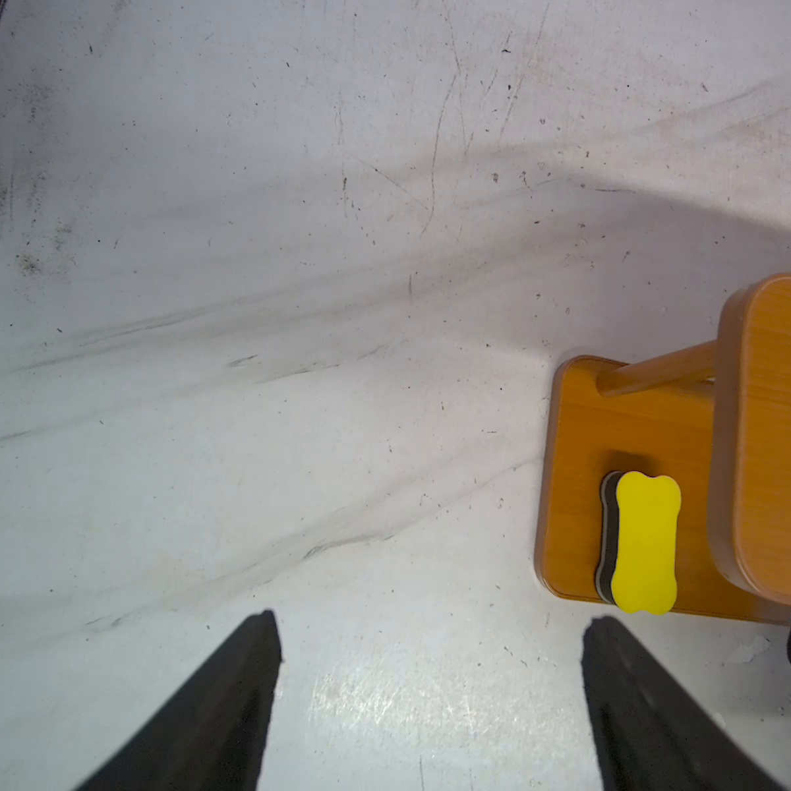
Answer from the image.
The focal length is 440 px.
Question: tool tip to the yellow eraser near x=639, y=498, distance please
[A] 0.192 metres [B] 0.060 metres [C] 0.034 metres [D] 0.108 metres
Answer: A

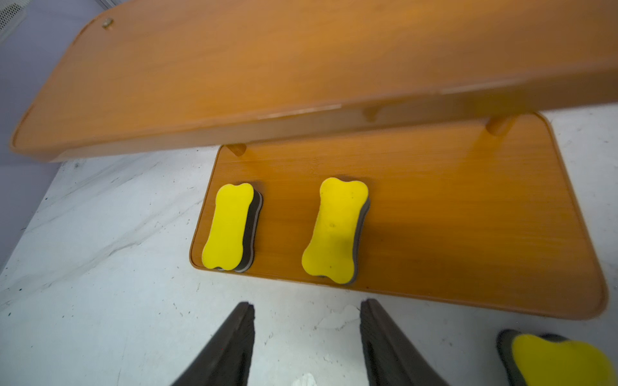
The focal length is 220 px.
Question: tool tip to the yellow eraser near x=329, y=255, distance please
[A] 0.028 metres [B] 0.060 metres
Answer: B

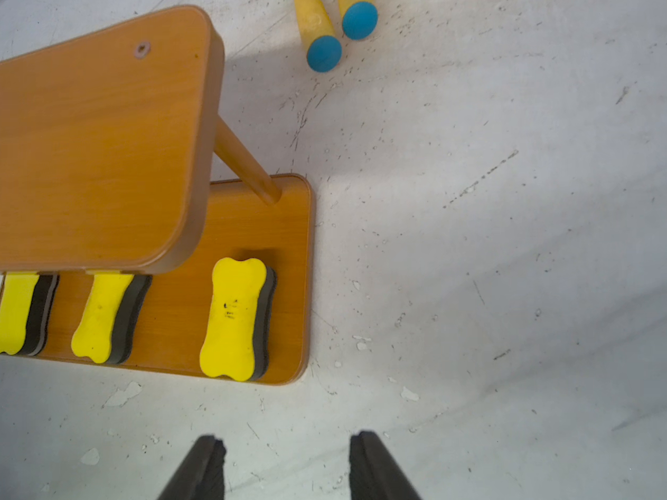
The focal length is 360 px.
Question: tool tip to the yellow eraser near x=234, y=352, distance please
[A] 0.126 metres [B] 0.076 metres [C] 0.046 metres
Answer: A

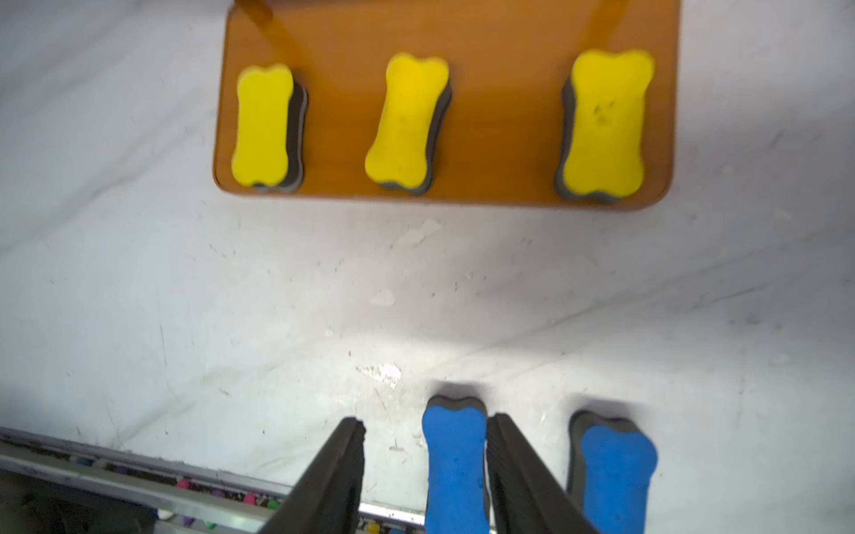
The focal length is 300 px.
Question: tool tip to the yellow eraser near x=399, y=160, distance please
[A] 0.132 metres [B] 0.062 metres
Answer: A

